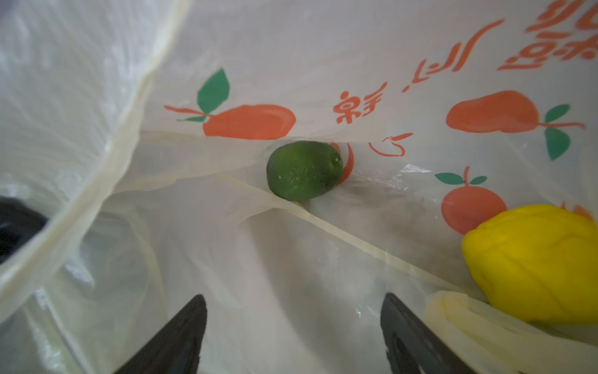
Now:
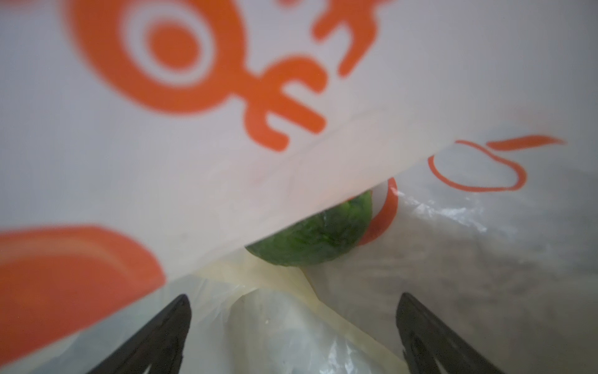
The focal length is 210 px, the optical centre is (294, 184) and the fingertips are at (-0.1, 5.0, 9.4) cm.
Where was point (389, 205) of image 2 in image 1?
[349, 164]
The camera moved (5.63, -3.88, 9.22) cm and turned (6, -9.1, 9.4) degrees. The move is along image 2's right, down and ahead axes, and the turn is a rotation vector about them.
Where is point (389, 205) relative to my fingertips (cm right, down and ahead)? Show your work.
Match in image 1: (349, 164)
Lens distortion: small, but non-square pixels can throw off triangulation
Depth by eye: about 12.6 cm
Right of the camera: about 5.7 cm
Down from the camera: about 1.1 cm
From the fingertips = (right, down, depth) - fingertips = (5.7, 1.1, 12.6) - (-0.1, 5.0, 9.4) = (5.8, -3.9, 3.2) cm
Would closing now pinch that exact spot? no
